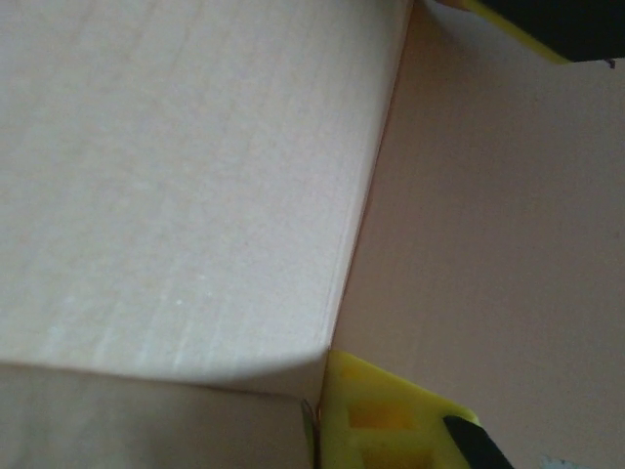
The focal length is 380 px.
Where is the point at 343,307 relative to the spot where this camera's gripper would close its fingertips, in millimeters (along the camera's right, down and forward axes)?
(7, -16, 4)

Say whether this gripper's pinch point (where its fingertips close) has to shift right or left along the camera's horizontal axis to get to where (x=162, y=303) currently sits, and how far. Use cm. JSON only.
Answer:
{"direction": "left", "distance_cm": 2.3}

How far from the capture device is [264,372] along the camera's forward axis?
0.227 feet

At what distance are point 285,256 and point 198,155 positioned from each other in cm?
2.7

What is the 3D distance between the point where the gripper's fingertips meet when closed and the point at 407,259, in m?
0.04

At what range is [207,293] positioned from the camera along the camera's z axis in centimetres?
6.1

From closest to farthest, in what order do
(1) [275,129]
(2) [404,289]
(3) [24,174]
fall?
(3) [24,174], (1) [275,129], (2) [404,289]

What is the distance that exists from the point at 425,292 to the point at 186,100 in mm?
75

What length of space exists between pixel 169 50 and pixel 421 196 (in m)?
0.07

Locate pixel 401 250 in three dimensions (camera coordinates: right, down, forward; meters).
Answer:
(0.024, 0.004, 0.102)

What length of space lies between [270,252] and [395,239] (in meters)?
0.04

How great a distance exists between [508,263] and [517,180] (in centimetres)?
2.4

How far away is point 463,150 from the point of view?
108mm

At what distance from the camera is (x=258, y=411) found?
6.1cm

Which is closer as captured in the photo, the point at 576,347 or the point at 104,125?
the point at 104,125

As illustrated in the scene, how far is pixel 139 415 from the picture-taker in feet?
0.16

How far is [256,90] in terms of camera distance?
2.58 inches

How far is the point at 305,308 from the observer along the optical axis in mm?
81

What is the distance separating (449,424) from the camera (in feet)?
0.20

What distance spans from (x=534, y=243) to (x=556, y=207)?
1.3 cm

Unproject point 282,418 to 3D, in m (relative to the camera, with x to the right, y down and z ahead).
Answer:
(-0.005, 0.030, 0.061)

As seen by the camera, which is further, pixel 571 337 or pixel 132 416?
pixel 571 337

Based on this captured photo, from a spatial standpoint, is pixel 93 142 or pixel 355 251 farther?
pixel 355 251

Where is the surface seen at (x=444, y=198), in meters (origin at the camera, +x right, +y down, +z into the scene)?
(0.037, -0.010, 0.105)

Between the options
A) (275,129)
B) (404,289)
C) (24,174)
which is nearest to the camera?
(24,174)

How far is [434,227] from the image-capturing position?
104mm
